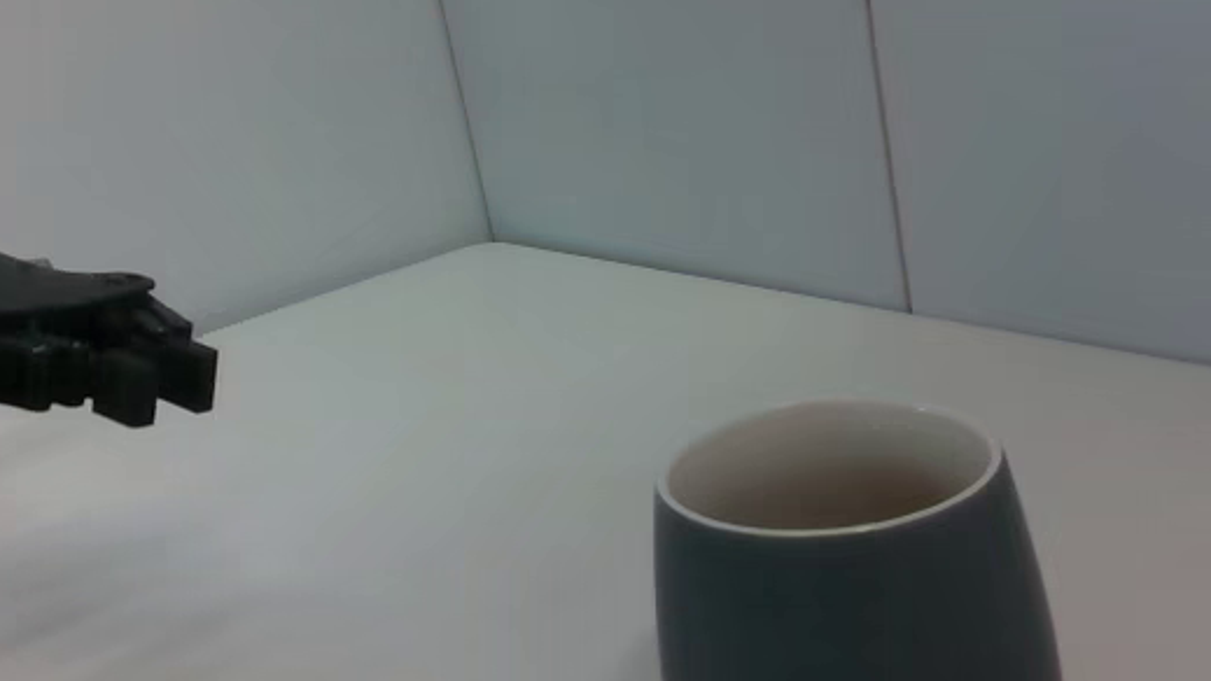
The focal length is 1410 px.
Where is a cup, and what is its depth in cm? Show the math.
Location: (855, 630)
Endpoints: (656, 597), (1046, 597)
Size in pixels = 1046 − 656 = 390 px
Actual size ≈ 8.9 cm
Distance from the camera = focal length × actual size / size in pixels = 1410 × 8.9 / 390 = 32.2 cm
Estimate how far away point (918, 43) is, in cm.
64.6
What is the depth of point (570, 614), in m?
0.471
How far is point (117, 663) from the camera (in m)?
0.503
